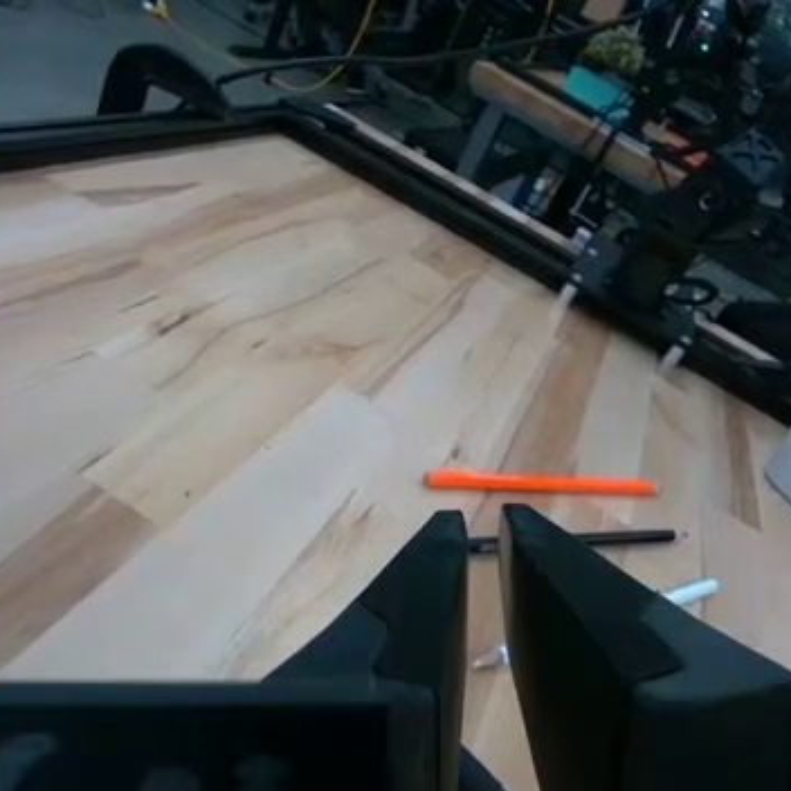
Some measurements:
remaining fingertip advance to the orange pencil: 22 centimetres
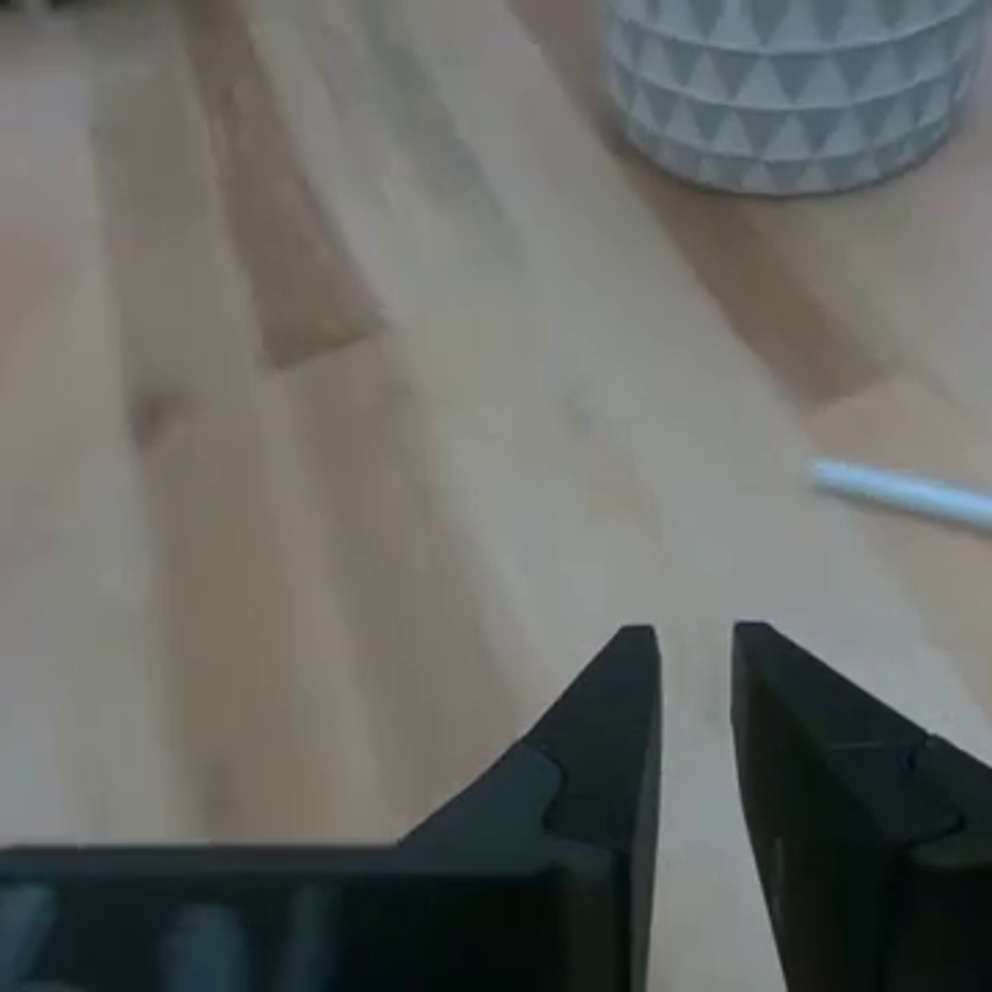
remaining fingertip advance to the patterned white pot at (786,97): 18 centimetres
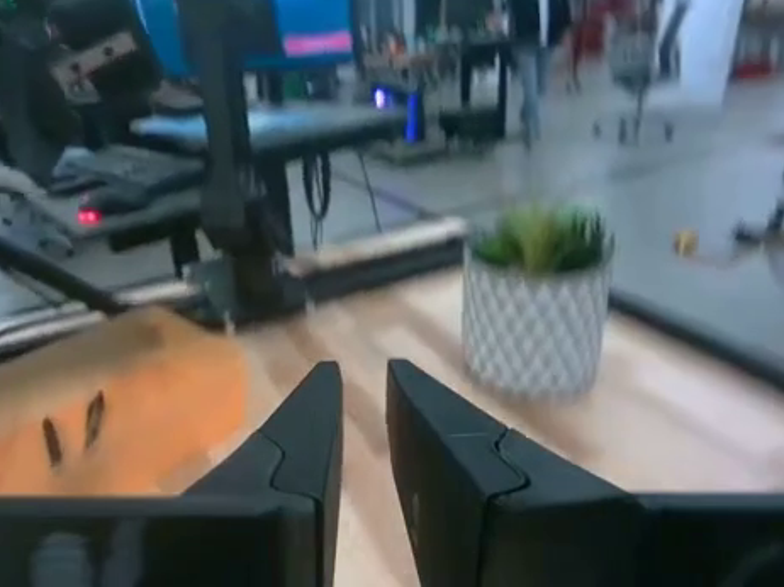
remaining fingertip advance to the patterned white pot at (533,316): 34 centimetres
